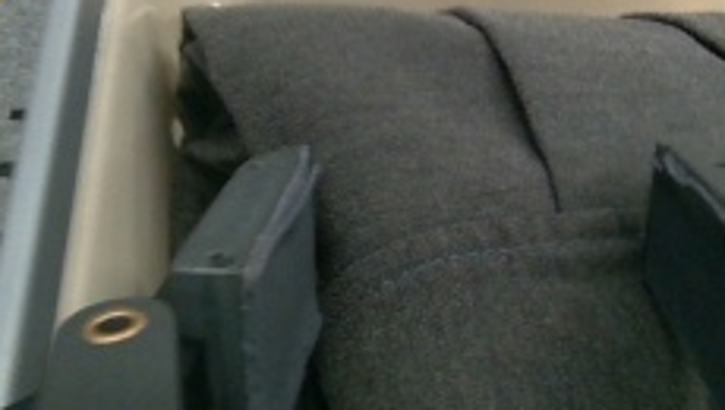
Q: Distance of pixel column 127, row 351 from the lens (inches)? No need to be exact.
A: about 3 in
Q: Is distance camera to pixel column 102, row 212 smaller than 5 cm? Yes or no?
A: no
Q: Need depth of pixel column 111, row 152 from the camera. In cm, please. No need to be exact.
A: about 13 cm
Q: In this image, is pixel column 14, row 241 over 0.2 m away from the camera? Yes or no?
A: no
